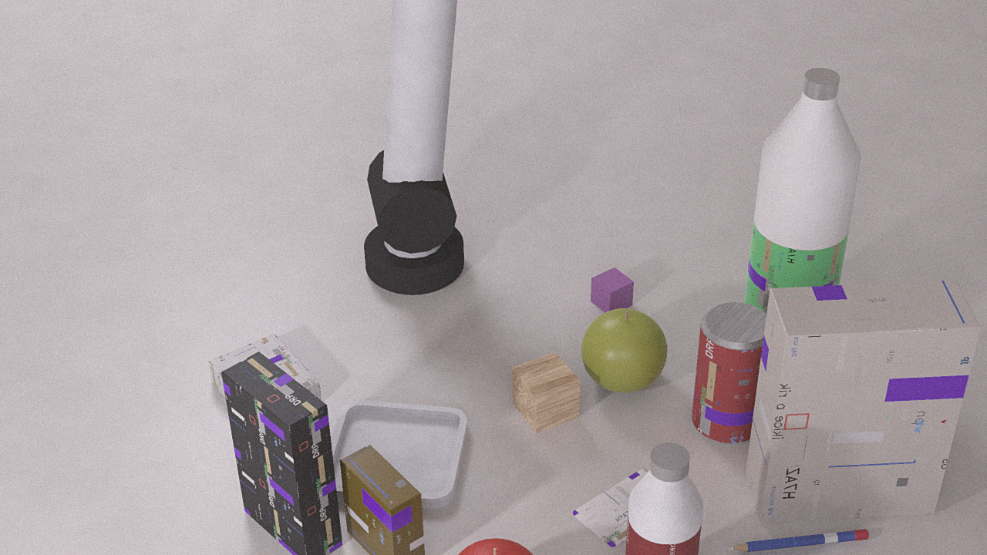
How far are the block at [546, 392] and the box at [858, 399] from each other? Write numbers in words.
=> One foot
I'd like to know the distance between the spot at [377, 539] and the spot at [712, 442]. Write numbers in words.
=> One foot
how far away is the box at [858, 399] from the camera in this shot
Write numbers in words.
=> Four feet
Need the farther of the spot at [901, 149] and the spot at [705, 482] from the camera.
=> The spot at [901, 149]
